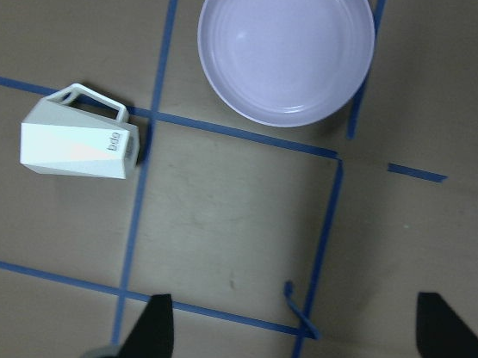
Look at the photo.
**Question:** Would moving the gripper 70 centimetres in its pointing direction leave it still before the plate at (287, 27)? Yes or no?
**Answer:** No

